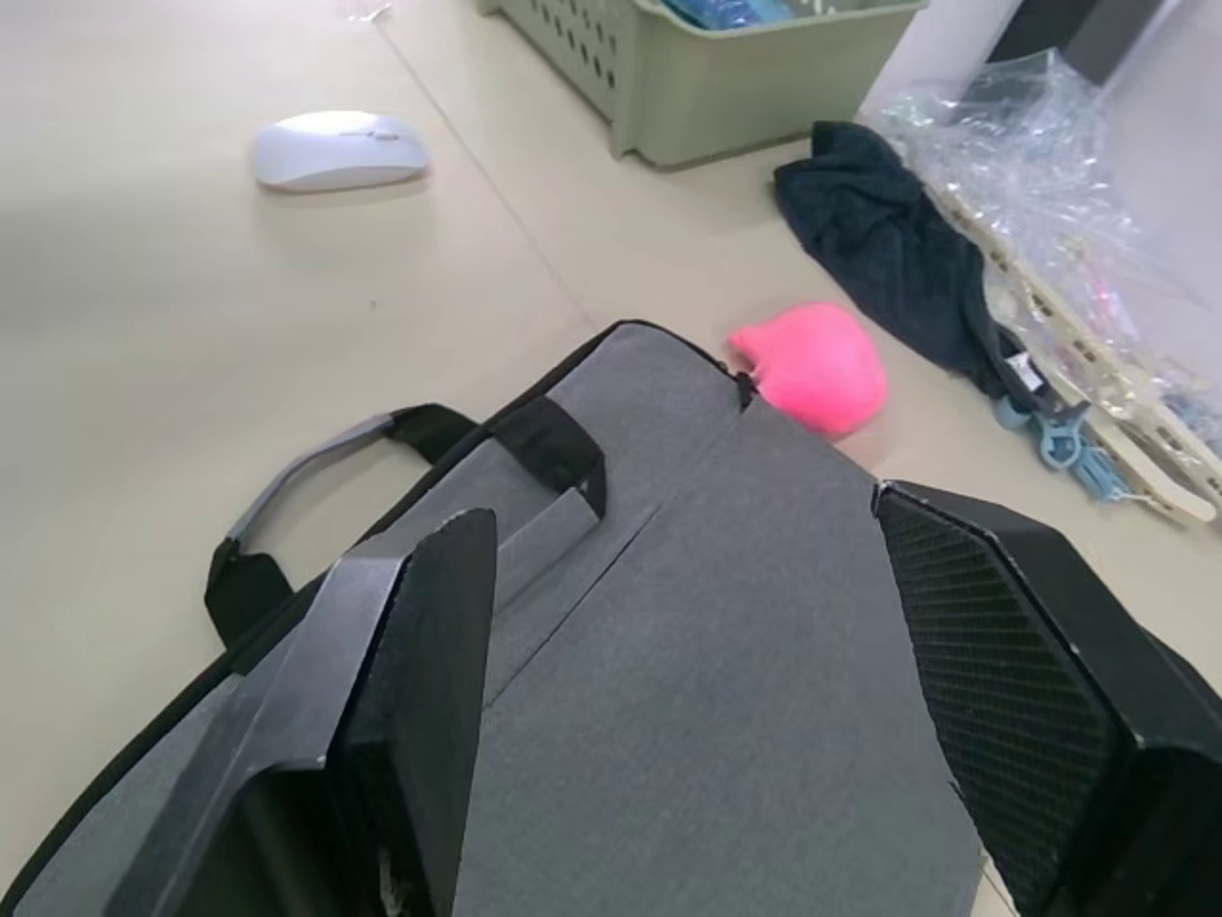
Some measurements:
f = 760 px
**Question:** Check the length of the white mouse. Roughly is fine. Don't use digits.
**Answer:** one hundred six millimetres

